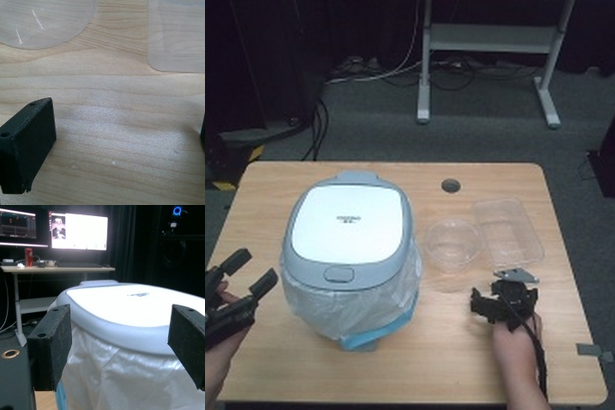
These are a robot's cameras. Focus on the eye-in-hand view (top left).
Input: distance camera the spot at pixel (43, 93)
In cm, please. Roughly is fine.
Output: approximately 12 cm
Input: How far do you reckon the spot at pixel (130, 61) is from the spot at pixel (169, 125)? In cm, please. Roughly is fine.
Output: approximately 5 cm
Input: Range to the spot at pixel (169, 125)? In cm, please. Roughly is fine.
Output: approximately 10 cm
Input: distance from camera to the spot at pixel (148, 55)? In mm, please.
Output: approximately 127 mm
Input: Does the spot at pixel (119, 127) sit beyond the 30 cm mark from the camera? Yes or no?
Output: no
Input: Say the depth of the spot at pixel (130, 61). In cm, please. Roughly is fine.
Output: approximately 13 cm
